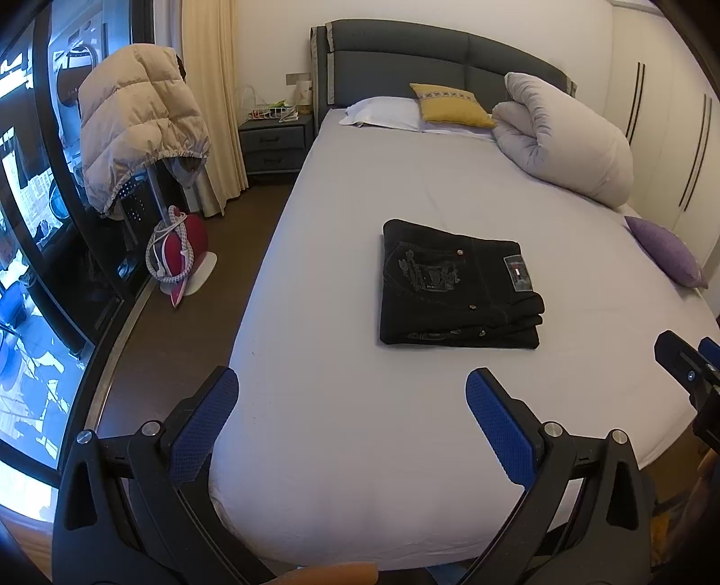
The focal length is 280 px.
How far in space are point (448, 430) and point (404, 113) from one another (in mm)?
1495

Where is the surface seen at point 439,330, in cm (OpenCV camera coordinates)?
(11.3, 5.1, 34.0)

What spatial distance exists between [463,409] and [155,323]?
1227 millimetres

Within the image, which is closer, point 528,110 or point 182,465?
point 182,465

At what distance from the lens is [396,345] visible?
35.8 centimetres

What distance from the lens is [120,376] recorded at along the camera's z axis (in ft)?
2.703

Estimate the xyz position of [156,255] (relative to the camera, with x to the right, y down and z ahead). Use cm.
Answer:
(-79.5, -14.4, 93.9)

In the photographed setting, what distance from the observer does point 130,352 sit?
906 millimetres

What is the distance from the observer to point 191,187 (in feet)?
4.463

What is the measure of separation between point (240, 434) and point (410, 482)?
0.191 m

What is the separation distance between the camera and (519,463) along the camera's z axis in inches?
2.46

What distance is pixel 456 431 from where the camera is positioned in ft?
0.890

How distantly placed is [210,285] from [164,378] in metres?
0.485

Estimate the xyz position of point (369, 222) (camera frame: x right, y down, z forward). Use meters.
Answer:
(0.040, -0.143, 0.575)

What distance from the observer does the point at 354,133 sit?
1.126 metres

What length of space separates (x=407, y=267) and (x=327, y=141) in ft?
2.804

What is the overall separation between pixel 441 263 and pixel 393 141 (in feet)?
2.763

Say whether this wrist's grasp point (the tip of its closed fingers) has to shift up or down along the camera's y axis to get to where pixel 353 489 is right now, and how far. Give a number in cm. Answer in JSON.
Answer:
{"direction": "down", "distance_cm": 16.6}

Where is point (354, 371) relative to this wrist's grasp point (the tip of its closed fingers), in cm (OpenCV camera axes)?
(0.5, 6.3, 20.2)

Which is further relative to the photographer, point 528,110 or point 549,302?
point 528,110

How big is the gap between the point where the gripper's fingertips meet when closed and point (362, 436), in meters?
0.188

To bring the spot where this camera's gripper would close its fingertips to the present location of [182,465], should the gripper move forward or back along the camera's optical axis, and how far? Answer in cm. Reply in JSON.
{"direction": "back", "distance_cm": 7.1}

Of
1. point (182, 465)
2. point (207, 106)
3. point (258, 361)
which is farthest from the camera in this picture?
point (207, 106)

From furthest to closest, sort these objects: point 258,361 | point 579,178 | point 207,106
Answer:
point 207,106 → point 579,178 → point 258,361

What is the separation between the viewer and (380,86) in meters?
1.461

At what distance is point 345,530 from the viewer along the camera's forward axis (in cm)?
19.7

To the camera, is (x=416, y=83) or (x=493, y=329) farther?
(x=416, y=83)
